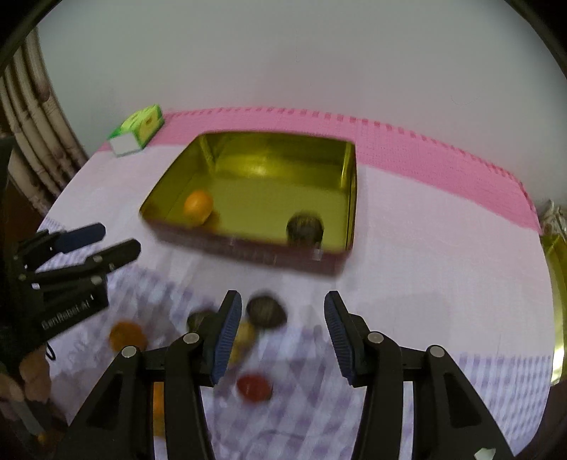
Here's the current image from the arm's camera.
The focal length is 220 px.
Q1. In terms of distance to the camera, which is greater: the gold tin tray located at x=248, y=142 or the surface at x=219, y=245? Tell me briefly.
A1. The gold tin tray located at x=248, y=142, I'd say.

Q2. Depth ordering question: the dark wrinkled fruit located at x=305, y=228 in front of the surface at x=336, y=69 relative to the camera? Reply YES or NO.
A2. YES

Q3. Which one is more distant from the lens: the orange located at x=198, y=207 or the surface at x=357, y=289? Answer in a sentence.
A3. I think the orange located at x=198, y=207.

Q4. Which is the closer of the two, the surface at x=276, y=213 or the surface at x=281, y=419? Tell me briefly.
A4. The surface at x=281, y=419.

